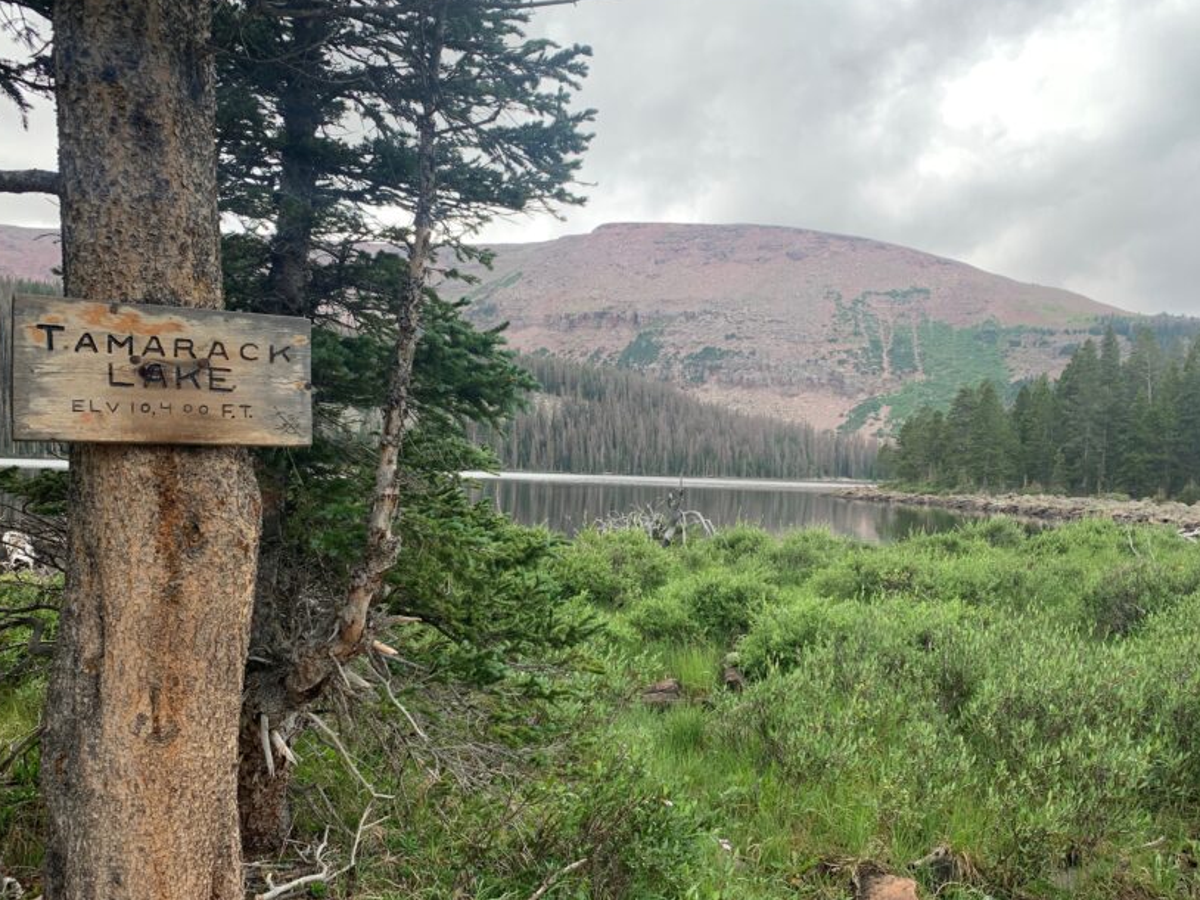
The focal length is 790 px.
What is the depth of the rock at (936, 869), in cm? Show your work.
Opposite edges: (919, 882), (963, 857)
Real size ≈ 28.8 cm
Apparent size = √((963 − 919)² + (882 − 857)²) = 51 px
Depth = focal length × real size / apparent size = 790 × 28.8 / 51 = 446.1 cm
